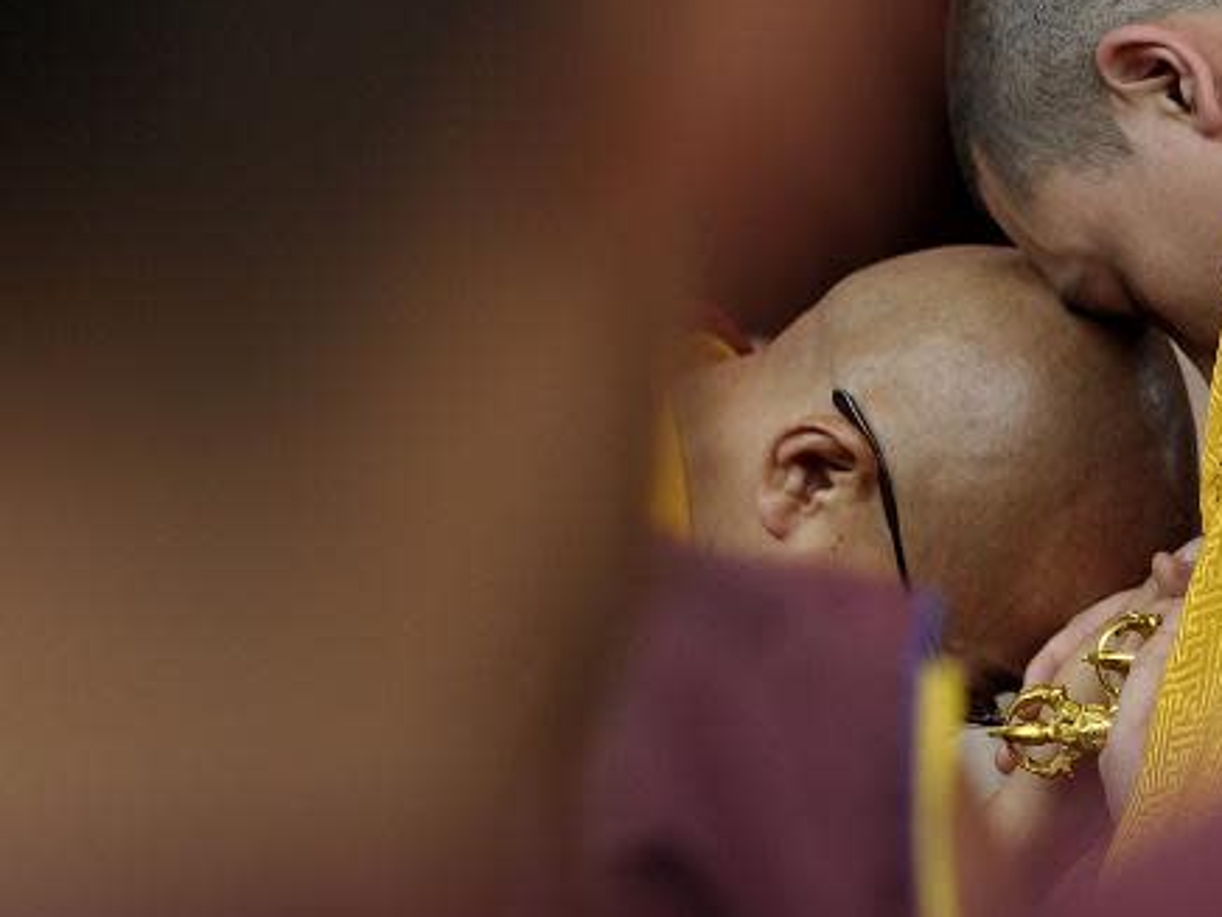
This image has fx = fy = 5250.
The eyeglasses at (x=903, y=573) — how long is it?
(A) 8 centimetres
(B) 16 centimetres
(B)
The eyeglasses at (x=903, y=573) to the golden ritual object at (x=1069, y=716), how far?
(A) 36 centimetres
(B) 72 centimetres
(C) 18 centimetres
(C)
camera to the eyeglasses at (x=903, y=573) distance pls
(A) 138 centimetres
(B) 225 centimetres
(B)
